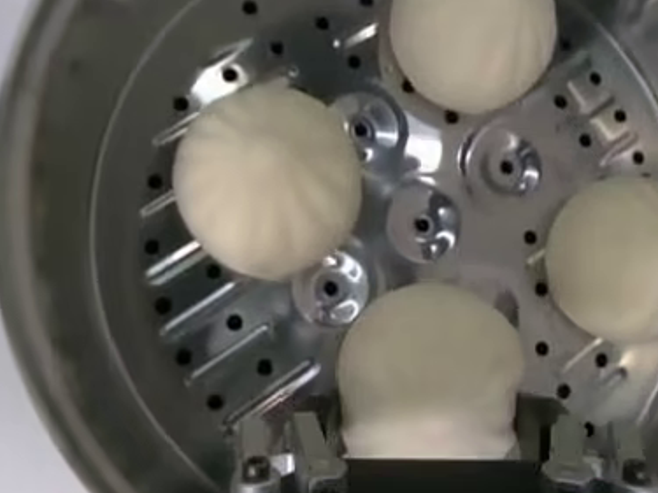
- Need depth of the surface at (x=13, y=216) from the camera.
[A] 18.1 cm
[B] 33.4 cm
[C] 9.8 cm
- A
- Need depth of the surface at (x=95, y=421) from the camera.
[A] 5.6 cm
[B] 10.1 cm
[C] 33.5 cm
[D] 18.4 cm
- D
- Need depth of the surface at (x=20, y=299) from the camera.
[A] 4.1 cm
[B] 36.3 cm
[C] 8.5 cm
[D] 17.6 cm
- D
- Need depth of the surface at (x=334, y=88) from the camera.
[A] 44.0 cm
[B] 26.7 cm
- B
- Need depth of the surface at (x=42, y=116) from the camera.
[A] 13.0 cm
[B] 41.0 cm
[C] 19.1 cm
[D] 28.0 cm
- C
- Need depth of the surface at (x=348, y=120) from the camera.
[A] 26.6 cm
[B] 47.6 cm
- A
